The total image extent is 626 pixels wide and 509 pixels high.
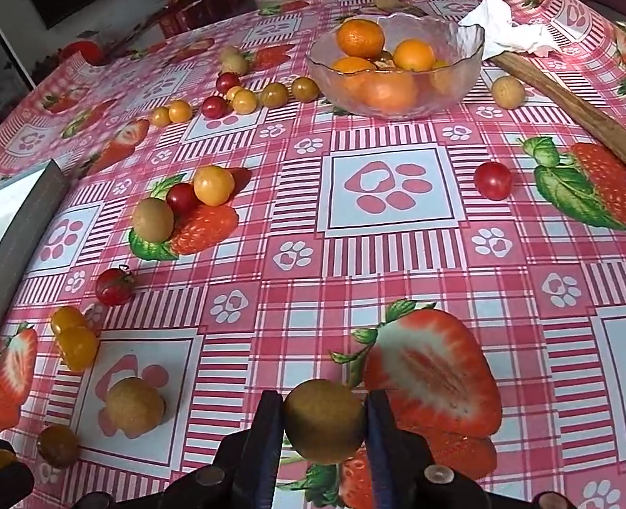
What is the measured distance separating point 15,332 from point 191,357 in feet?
0.545

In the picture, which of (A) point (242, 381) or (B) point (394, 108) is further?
(B) point (394, 108)

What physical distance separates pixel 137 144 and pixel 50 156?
0.625 ft

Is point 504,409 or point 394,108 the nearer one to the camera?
point 504,409

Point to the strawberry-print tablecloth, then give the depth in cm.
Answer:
(456, 230), 17.8 cm

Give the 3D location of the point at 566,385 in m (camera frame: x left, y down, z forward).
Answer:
(-0.099, 0.048, 0.120)

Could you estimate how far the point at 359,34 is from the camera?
252mm

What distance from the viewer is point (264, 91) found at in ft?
0.953

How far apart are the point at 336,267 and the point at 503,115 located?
0.556ft

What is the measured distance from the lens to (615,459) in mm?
95

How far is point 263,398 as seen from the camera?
0.108 m

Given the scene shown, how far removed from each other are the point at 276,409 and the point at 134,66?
0.645 metres

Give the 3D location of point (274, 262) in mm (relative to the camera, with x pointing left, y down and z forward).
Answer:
(19, 4, 190)

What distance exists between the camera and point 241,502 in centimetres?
6.7

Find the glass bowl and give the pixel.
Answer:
[459, 67]

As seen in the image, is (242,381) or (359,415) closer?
(359,415)

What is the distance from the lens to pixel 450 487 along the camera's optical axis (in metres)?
0.066

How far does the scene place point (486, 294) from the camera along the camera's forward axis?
15.4 cm

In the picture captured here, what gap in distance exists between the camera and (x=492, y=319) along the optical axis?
14.5cm
